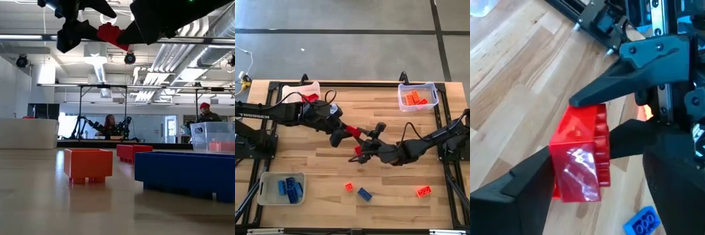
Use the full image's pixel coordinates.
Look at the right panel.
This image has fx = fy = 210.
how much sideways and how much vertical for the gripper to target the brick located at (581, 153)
left: 1.1 cm; up: 0.8 cm
